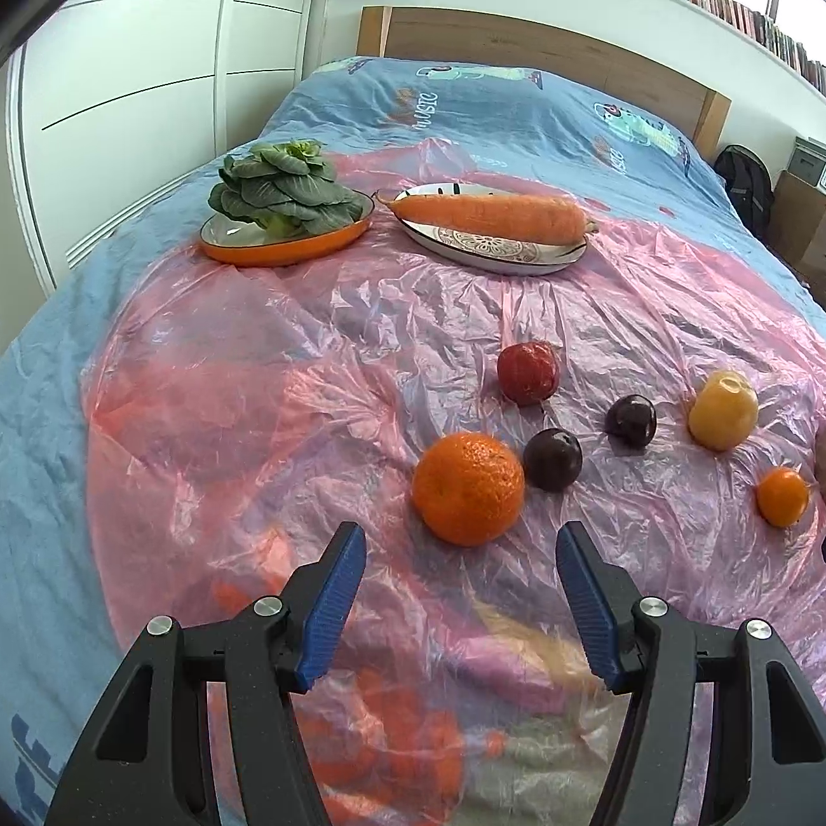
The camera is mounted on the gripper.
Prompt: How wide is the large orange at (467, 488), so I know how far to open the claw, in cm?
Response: Approx. 4.5 cm

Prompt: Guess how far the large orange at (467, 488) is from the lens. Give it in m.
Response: Approx. 0.141 m

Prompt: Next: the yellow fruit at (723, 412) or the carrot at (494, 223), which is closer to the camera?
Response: The yellow fruit

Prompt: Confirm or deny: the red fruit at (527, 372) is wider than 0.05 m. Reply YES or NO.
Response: NO

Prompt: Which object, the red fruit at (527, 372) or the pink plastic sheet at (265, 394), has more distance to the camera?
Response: The red fruit

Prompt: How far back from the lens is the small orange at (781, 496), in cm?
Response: Approx. 17.7 cm

